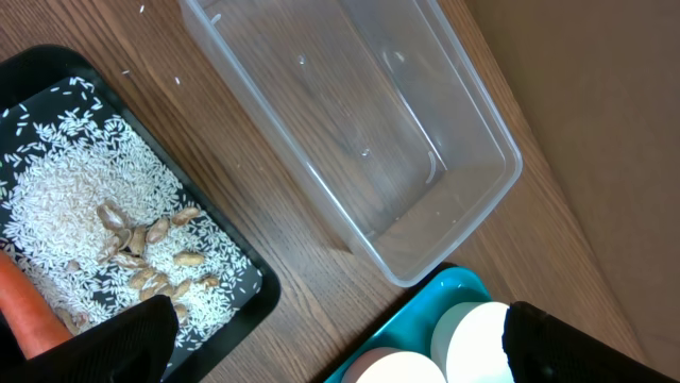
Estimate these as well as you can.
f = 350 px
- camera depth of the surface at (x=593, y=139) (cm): 42.3
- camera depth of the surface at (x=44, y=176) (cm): 27.4
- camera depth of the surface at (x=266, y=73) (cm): 34.9
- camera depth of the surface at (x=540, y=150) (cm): 49.2
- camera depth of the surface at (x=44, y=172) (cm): 27.4
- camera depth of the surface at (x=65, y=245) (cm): 27.7
